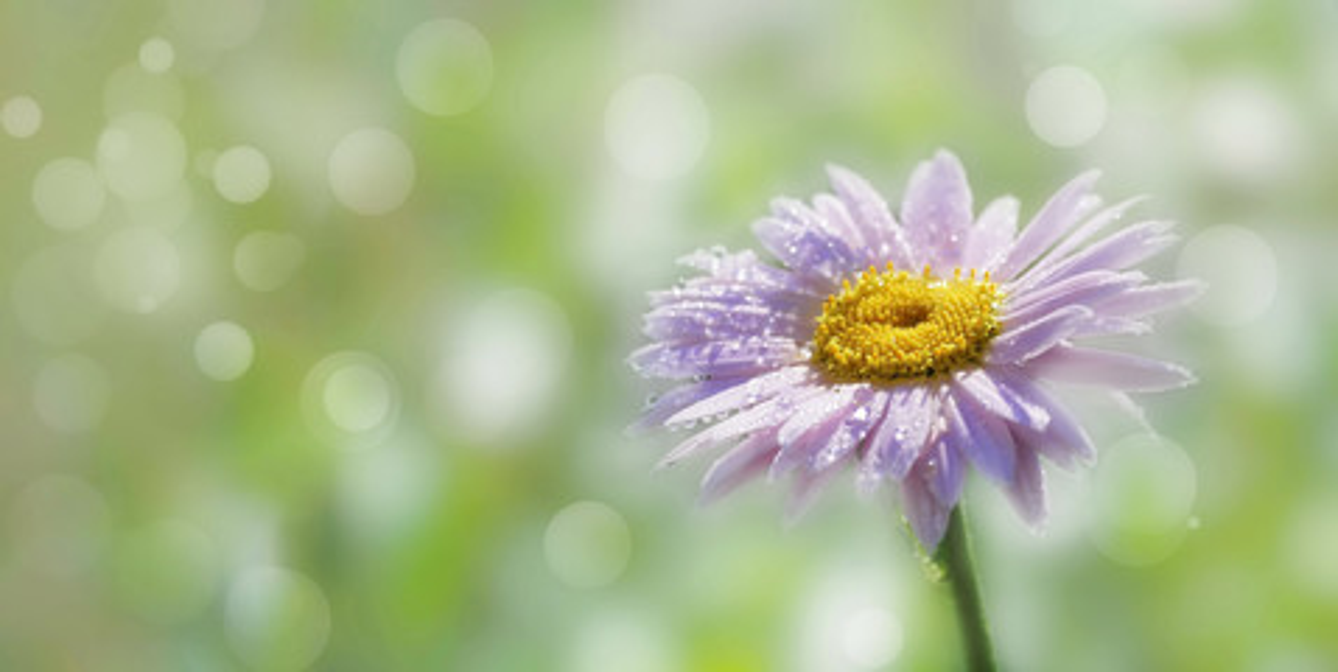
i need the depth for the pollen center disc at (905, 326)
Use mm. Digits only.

287

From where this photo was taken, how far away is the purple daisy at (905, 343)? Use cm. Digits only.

28.3

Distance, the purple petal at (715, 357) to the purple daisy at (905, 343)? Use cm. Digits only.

1.8

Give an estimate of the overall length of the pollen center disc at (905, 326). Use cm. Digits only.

1.7

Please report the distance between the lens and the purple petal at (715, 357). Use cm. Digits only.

28.1

